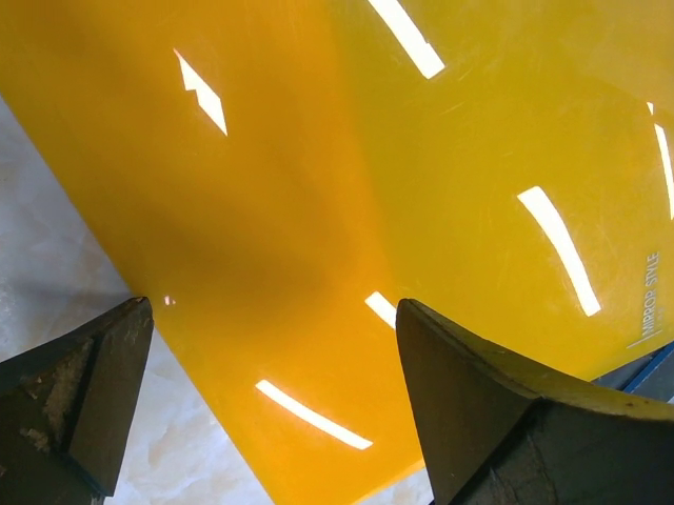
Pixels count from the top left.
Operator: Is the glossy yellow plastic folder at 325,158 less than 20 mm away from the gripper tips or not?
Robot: No.
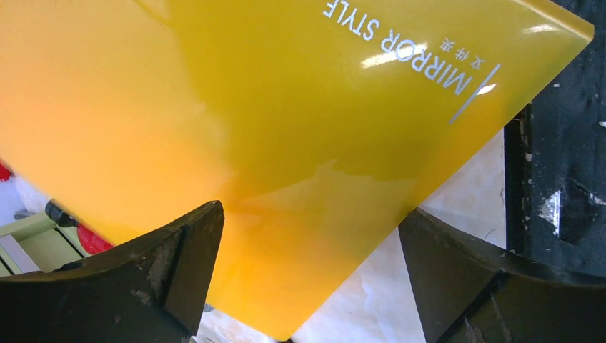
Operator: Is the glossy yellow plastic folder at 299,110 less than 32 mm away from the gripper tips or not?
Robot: No.
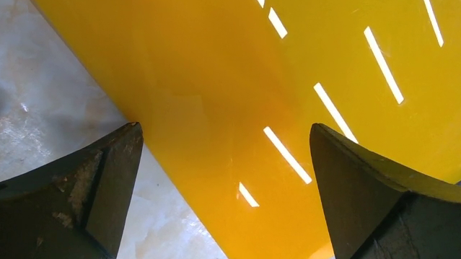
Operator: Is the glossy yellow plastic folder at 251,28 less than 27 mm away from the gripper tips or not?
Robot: No.
